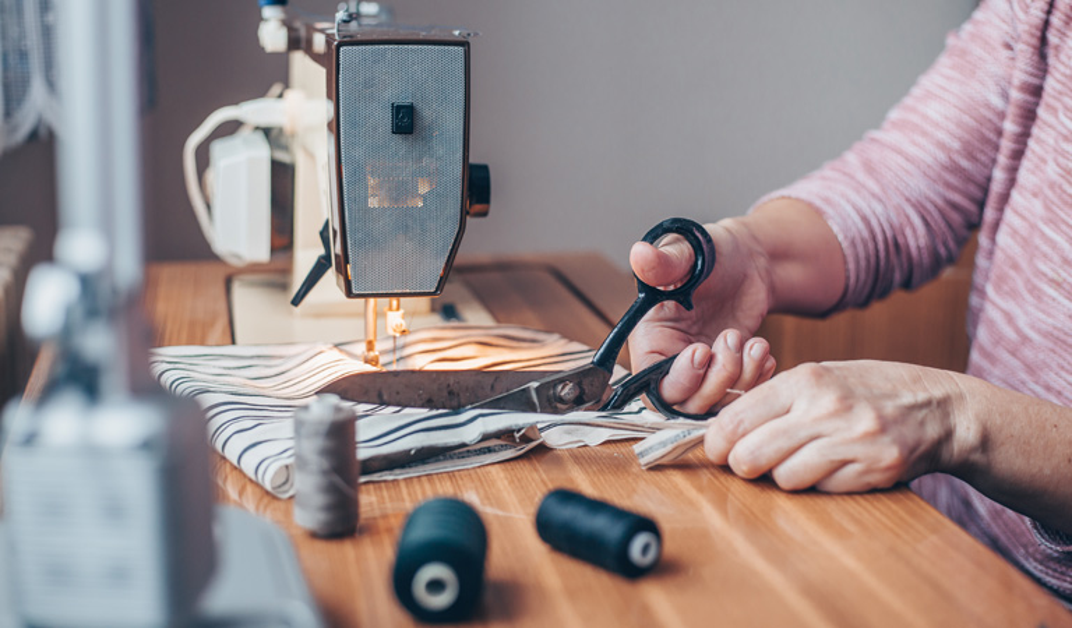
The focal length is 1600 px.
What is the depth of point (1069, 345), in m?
0.856
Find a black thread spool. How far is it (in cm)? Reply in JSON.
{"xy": [599, 533], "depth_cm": 60.0}
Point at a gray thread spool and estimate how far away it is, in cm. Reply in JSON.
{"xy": [325, 468], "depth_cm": 61.9}
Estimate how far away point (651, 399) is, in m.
0.777
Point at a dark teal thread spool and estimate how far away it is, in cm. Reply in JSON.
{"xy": [441, 561], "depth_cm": 56.5}
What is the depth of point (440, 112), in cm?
77.3
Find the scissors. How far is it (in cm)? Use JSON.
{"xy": [607, 352], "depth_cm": 76.9}
